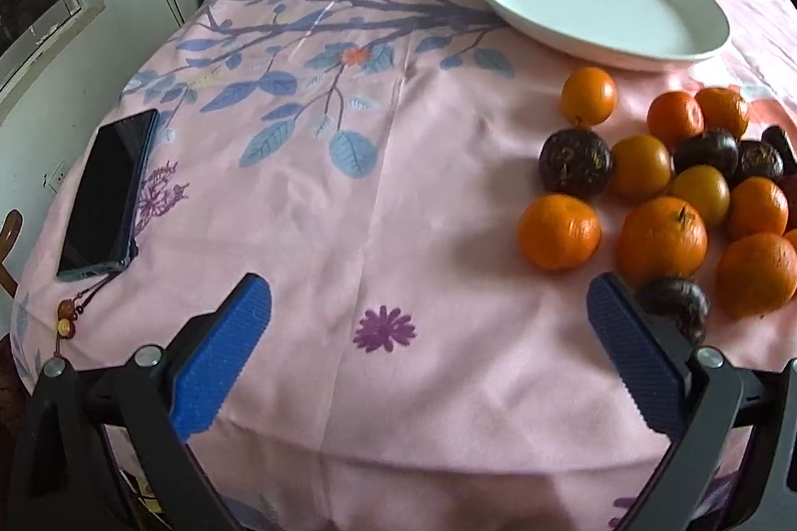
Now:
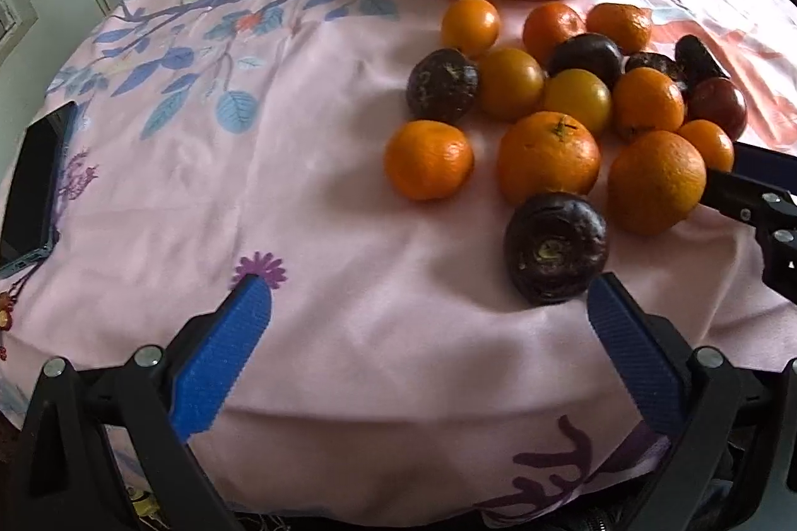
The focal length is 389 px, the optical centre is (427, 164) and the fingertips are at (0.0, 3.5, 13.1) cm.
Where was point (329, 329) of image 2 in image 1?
[467, 390]
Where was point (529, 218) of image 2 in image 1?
[652, 298]
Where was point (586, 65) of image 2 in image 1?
[714, 163]
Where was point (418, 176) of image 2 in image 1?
[555, 250]
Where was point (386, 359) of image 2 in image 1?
[522, 418]
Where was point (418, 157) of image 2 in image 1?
[558, 234]
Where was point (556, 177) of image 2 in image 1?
[676, 262]
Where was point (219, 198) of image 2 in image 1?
[337, 245]
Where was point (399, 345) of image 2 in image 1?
[534, 406]
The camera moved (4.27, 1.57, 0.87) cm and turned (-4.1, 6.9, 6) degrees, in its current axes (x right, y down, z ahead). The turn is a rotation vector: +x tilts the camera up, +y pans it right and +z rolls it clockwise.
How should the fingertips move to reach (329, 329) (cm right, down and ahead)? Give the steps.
Same point in image 1: (467, 390)
Lens distortion: too large to triangulate
Depth by eye ≈ 13.1 cm
Right of the camera ≈ -3.6 cm
Down from the camera ≈ 6.1 cm
Offset = (right, down, depth) - fingertips = (-3.6, 6.1, 13.1) - (0.0, 3.5, 13.1) = (-3.6, 2.6, 0.0) cm
Is that point where the fingertips would close? no
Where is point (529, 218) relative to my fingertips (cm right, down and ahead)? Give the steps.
Same point in image 1: (652, 298)
Lens distortion: too large to triangulate
Depth by eye ≈ 13.4 cm
Right of the camera = (x - centre x) · depth / focal length = (529 - 427) · 13.4 / 389 = 3.5 cm
Down from the camera = (y - centre y) · depth / focal length = (218 - 164) · 13.4 / 389 = 1.9 cm
Offset = (right, down, depth) - fingertips = (3.5, 1.9, 13.4) - (0.0, 3.5, 13.1) = (3.5, -1.6, 0.3) cm
Is that point where the fingertips would close? maybe
